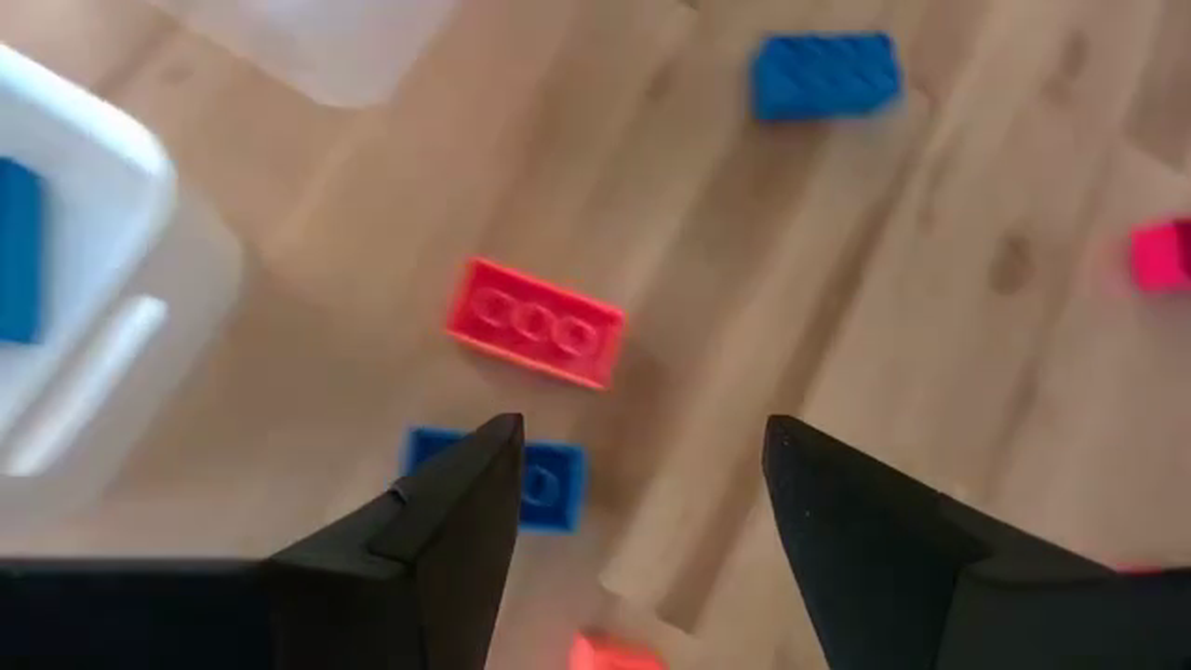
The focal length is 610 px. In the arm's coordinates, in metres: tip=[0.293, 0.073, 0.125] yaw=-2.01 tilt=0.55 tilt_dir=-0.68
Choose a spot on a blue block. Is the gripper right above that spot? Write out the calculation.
Blue block: at (551, 488)
Going straight down, the gripper lands at: (581, 448)
Error right in the image ~ -0.011 m
Error up in the image ~ -0.015 m
Image right, in the arm's axes = (cos(yaw), sin(yaw)) = (cos(-2.01), sin(-2.01)) = (-0.425, -0.905)
Image up, in the arm's axes = (-sin(yaw), cos(yaw)) = (0.905, -0.425)
Move = error right * image right + error up * image up = -0.011 * (-0.425, -0.905) + (-0.015) * (0.905, -0.425) = (-0.009, 0.016) m
New position = tip + move = (0.293, 0.073) + (-0.009, 0.016) = (0.284, 0.089) m
Length of the move = sqrt((-0.009)**2 + 0.016**2) = 0.018 m
Lined up (within 0.02 m)? 0.018 < 0.02, so yes
